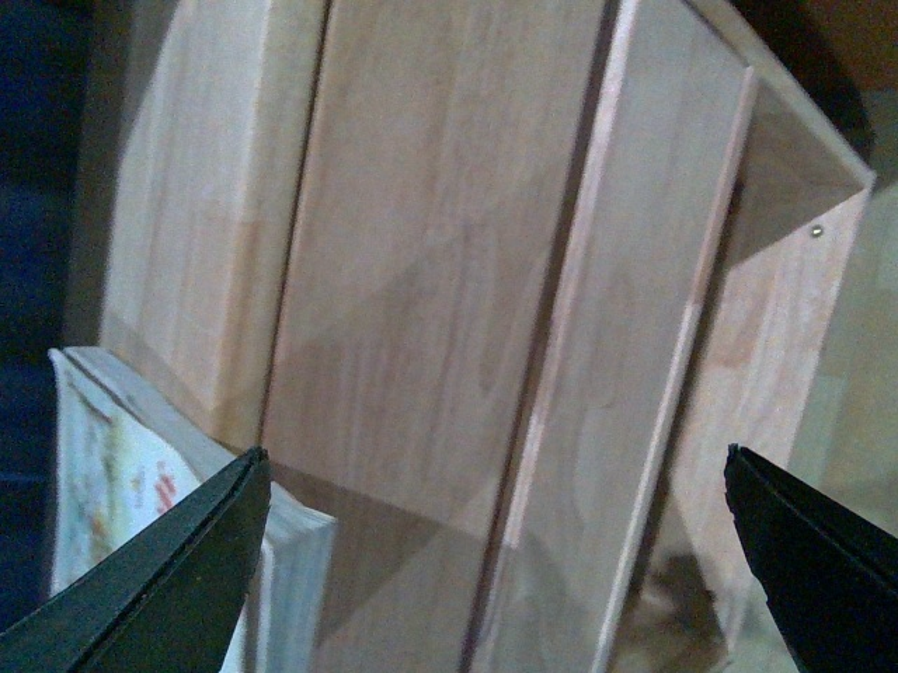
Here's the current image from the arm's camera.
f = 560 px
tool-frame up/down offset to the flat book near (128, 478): 6 centimetres down
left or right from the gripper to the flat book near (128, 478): left
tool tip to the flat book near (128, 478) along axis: 6 centimetres
